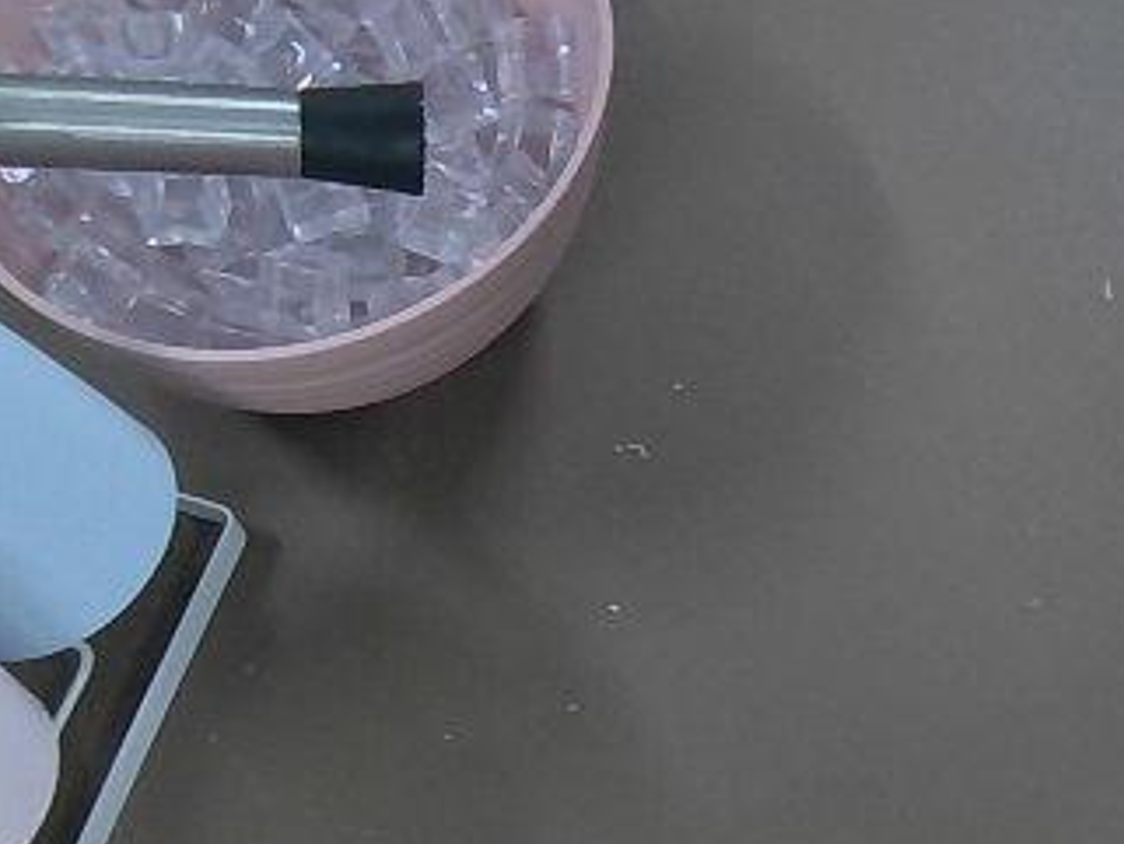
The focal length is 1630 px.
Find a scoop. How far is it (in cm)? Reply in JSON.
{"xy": [355, 134], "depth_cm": 46.3}
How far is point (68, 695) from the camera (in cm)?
49.1
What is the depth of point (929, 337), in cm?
53.5
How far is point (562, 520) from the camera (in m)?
0.517
